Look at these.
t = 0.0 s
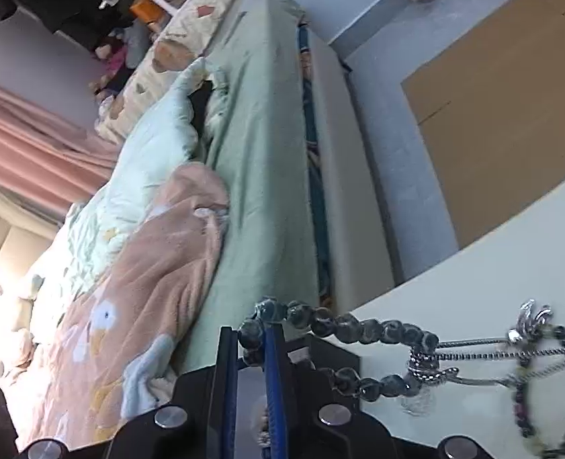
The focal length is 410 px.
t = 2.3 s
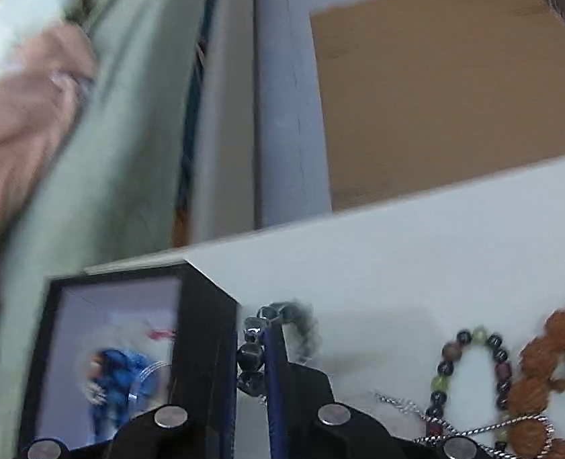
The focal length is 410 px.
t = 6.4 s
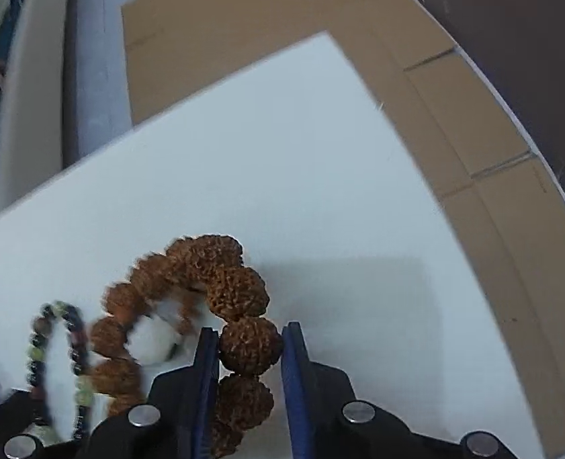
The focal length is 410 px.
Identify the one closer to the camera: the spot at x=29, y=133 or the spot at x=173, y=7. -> spot at x=29, y=133
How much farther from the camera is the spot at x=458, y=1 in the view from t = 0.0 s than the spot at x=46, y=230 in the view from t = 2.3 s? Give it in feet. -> 2.8
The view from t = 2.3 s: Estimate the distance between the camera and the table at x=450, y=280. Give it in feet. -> 0.7
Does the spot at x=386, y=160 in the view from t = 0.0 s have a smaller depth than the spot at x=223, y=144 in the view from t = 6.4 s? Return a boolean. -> False
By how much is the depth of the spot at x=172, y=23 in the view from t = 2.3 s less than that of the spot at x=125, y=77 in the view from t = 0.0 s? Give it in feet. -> 5.3
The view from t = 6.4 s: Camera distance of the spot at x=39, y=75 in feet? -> 2.5
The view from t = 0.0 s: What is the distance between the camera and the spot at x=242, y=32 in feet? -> 4.4
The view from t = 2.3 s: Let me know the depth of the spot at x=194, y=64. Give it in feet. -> 2.3
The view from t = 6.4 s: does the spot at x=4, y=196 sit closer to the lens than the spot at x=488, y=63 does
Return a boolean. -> True
